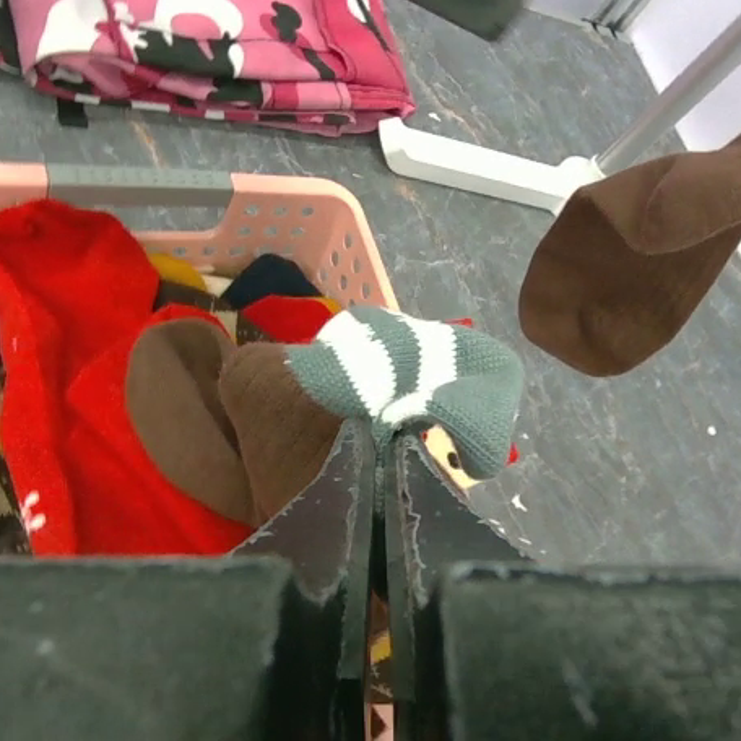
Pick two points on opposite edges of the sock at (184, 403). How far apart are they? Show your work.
Real span ~ 6.2 cm
Edge pixels: (171, 320), (201, 503)
Apparent span = sqrt((201 - 171)**2 + (503 - 320)**2) = 185 px
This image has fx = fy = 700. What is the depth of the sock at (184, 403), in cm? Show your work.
Depth = focal length * real span / apparent span = 700 * 6.2 / 185 = 23.5 cm
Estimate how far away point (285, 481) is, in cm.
16.4
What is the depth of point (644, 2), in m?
0.813
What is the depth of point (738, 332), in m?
0.611
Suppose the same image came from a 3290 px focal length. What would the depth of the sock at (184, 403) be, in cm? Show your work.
Depth = focal length * real span / apparent span = 3290 * 6.2 / 185 = 110.3 cm
